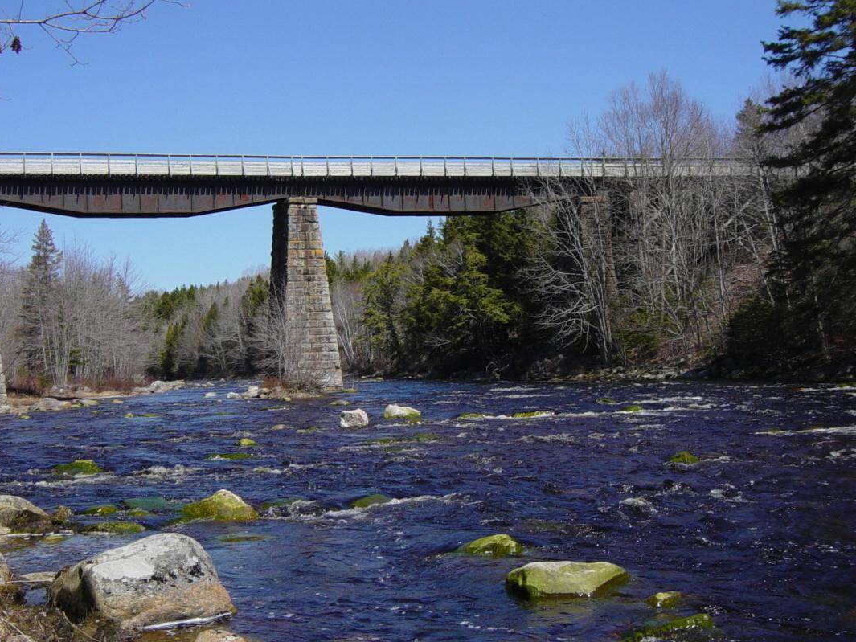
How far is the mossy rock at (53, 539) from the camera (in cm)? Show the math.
Endpoints: (42, 539), (68, 537)
True span: about 33.9 cm
Apparent span = sqrt((68 - 42)^2 + (539 - 537)^2) = 26 px
Focal length: about 810 px
Distance from the camera = focal length * true span / apparent span = 810 * 33.9 / 26 = 1056.1 cm
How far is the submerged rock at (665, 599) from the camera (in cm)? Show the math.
Endpoints: (645, 601), (681, 598)
True span: about 32.3 cm
Apparent span = sqrt((681 - 645)^2 + (601 - 598)^2) = 36 px
Distance from the camera = focal length * true span / apparent span = 810 * 32.3 / 36 = 726.7 cm
